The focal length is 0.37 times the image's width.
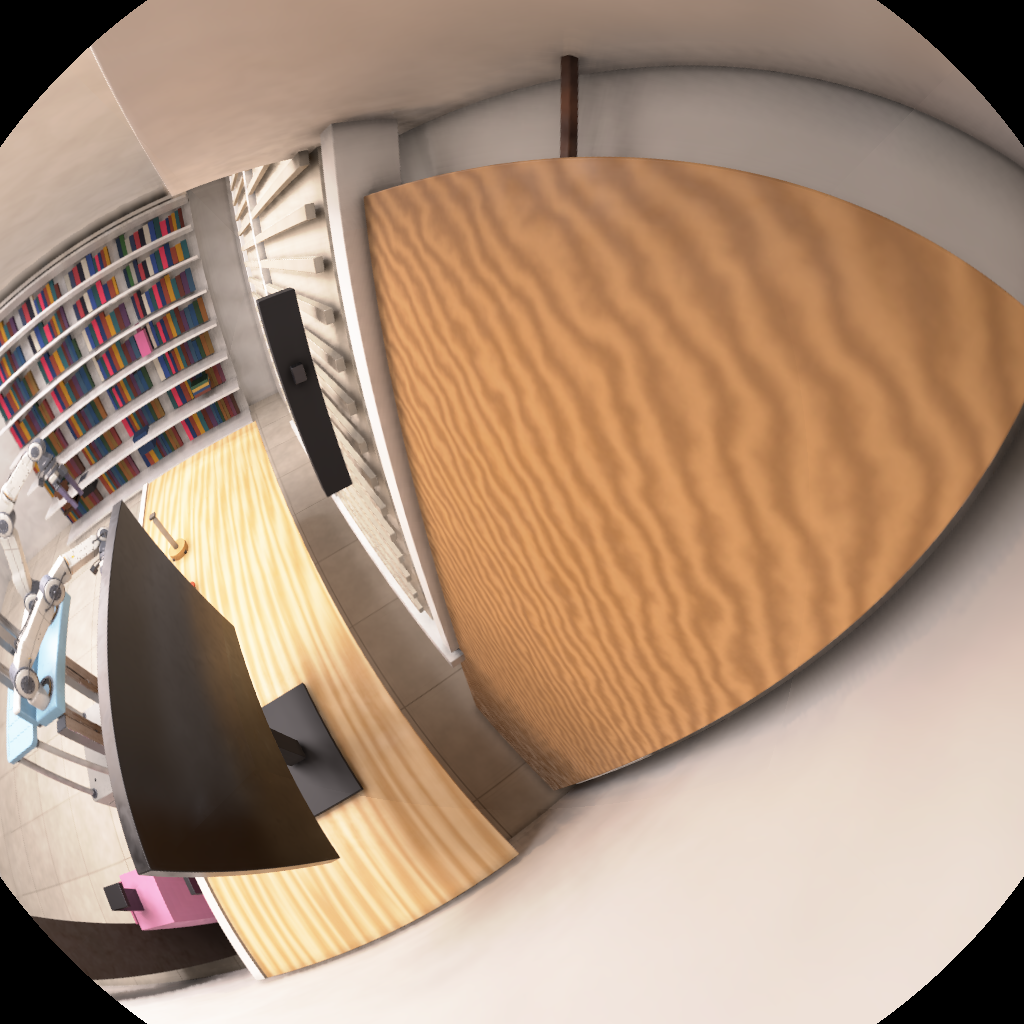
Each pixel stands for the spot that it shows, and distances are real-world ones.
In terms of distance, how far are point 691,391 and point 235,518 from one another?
190.8 centimetres

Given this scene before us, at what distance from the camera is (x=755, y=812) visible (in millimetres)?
156

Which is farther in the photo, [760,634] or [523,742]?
[523,742]

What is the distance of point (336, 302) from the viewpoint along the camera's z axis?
18.66 inches

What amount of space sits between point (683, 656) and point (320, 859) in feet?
2.437

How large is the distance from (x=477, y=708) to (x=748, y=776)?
1.739m

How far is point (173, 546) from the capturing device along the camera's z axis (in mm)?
1264

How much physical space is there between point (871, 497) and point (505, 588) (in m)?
0.450

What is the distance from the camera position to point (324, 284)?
48.3cm

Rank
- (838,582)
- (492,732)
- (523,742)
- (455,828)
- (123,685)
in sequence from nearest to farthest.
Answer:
(838,582)
(123,685)
(455,828)
(523,742)
(492,732)

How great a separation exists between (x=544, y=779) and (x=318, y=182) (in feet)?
6.664

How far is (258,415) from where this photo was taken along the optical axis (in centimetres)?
384.6

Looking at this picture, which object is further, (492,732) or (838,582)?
(492,732)

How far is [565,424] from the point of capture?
26.0 cm

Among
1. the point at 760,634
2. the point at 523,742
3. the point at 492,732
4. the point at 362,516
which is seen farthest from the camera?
the point at 492,732

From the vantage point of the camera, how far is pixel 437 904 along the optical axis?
557mm

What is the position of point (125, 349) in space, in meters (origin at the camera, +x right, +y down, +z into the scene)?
(-4.188, -1.761, 2.278)

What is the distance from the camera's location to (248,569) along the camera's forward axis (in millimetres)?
1267

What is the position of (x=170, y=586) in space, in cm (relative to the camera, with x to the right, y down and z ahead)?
(-74.7, 16.3, 58.0)

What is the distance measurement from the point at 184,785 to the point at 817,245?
2.468 feet

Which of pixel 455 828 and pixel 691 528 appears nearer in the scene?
pixel 691 528

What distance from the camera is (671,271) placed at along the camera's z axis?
142 mm

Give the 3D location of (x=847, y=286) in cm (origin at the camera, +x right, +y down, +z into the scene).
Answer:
(12.6, -8.5, 8.4)
